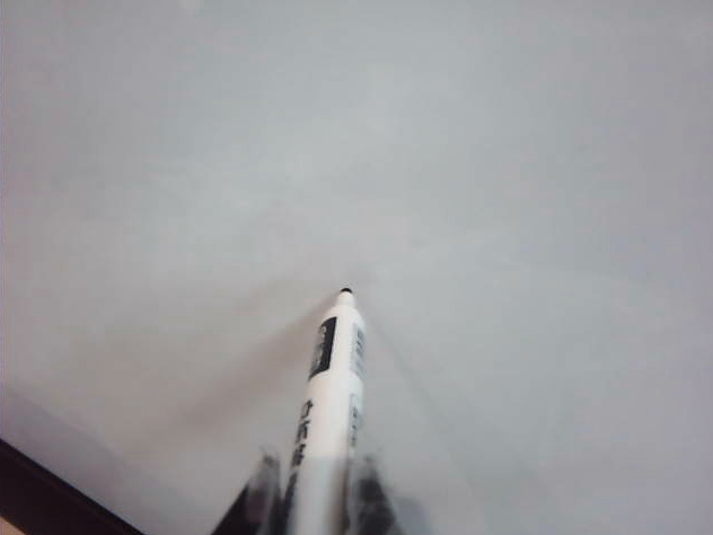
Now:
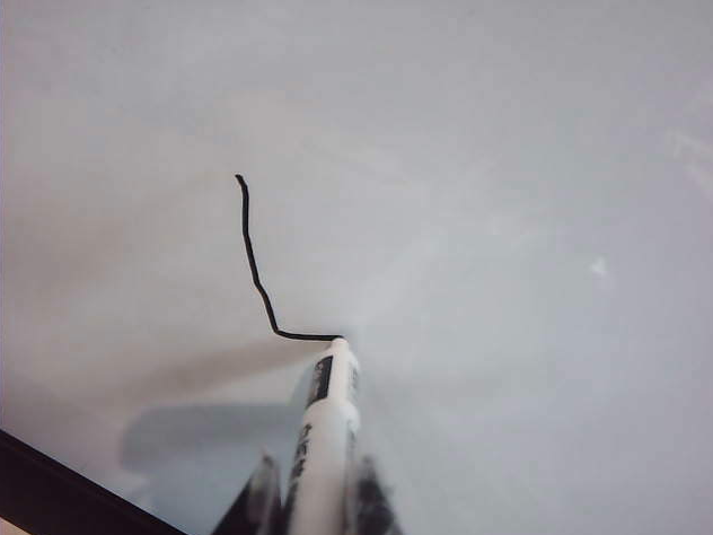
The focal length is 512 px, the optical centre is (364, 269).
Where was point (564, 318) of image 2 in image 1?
out of view
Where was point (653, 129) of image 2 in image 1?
out of view
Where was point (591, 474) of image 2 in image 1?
out of view
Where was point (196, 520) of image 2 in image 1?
out of view
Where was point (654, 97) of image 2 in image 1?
out of view
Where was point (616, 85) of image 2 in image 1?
out of view
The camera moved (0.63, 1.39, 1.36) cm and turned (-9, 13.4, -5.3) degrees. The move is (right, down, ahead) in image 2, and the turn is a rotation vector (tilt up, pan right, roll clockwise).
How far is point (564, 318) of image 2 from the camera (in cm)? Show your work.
In image 1: out of view, so can't triangulate
Depth ≈ 16.2 cm
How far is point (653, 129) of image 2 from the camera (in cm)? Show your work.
In image 1: out of view, so can't triangulate
Depth ≈ 13.1 cm
